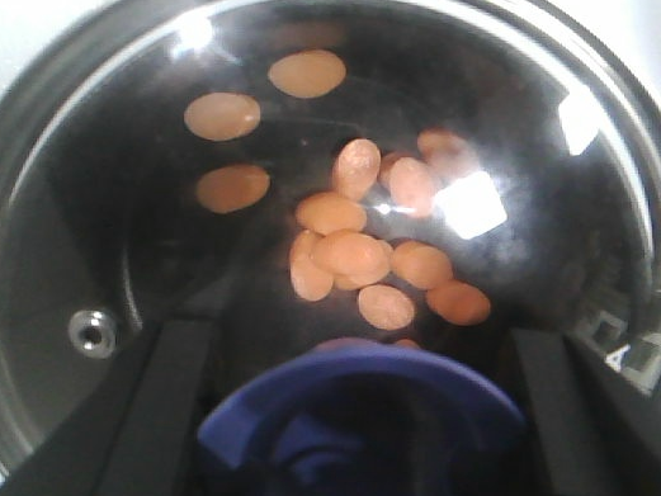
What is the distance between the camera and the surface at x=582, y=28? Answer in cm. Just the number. 19.7
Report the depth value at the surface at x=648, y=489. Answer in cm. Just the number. 7.3
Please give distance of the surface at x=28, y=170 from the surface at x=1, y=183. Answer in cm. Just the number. 0.8
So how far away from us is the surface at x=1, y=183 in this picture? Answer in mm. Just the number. 161
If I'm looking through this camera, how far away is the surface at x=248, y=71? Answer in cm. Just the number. 21.7
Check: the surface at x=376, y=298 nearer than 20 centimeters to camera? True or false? False.
